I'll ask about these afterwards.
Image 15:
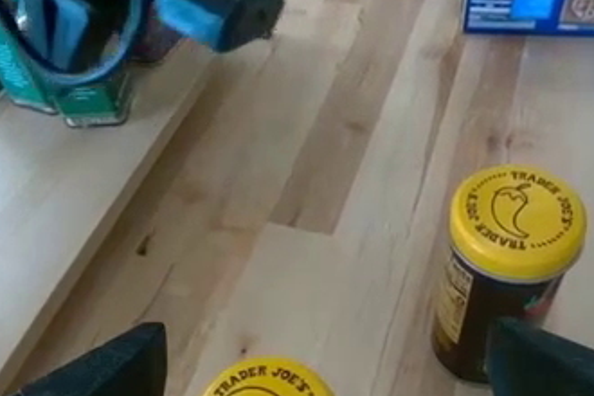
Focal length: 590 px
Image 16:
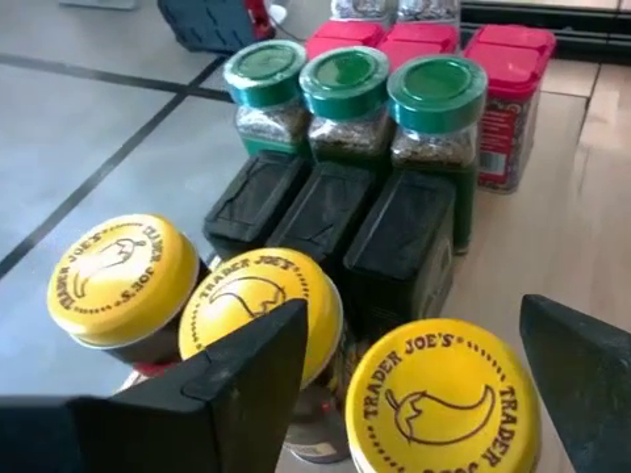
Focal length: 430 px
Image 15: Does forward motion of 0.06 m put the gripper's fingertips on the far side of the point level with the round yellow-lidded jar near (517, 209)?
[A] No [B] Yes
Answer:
A
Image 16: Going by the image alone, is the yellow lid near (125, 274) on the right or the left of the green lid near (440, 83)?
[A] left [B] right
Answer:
A
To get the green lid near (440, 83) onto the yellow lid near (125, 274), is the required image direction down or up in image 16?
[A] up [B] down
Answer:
B
